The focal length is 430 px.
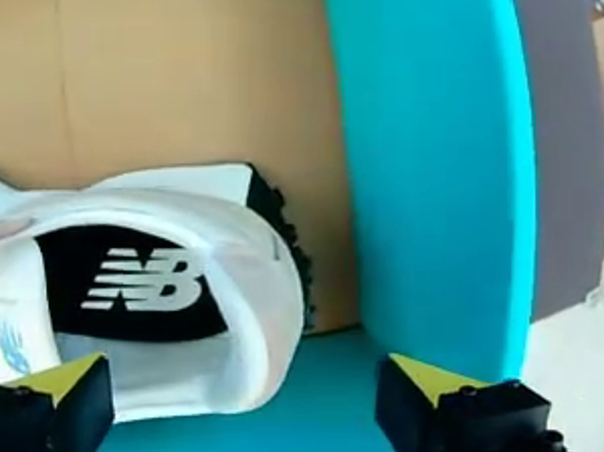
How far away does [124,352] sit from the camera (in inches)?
6.63

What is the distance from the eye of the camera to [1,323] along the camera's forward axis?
11.5 cm

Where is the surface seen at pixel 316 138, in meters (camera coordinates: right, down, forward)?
(0.008, -0.046, 0.223)

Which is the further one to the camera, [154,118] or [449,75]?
[154,118]

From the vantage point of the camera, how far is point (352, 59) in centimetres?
19.5

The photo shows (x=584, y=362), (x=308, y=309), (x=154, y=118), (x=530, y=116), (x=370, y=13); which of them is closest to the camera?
(x=530, y=116)

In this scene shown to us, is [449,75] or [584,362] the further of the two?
[584,362]

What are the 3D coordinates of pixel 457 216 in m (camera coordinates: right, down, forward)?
(0.051, -0.002, 0.134)

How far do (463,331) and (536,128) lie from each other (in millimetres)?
196

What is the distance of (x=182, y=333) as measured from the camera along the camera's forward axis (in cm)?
17.8

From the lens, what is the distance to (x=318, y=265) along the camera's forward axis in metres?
0.237

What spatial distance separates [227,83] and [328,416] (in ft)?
0.542

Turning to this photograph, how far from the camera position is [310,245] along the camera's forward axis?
0.766ft

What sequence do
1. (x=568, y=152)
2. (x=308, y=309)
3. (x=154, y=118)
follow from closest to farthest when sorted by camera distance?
(x=154, y=118) → (x=308, y=309) → (x=568, y=152)

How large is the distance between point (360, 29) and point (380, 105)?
1.49 inches

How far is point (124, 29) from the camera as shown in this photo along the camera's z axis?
7.42 inches

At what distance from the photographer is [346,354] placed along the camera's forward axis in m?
0.220

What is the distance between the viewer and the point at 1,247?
11.4 cm

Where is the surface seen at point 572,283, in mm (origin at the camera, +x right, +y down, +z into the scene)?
(226, 50, 301)

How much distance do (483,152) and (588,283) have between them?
0.936 feet

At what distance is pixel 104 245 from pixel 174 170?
0.170ft

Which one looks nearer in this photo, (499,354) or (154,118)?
(499,354)

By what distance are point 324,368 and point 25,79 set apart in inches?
8.54
